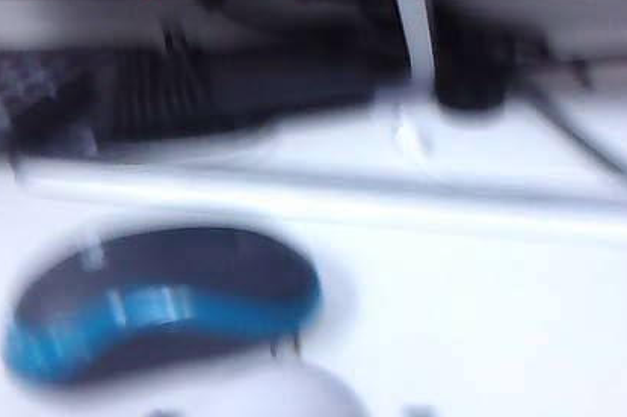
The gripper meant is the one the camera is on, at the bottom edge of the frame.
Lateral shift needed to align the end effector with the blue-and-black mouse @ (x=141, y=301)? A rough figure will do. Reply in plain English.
For the fingers to line up with the blue-and-black mouse @ (x=141, y=301), the hand should shift 2 in to the left.
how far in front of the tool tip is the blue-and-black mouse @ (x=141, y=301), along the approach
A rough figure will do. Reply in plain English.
Counting only the direction the gripper points, the blue-and-black mouse @ (x=141, y=301) is ahead of the jaw tips by 3 in.
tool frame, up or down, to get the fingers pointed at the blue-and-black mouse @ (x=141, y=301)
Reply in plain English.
To aim directly at the blue-and-black mouse @ (x=141, y=301), the end effector must shift, in its own frame, down.
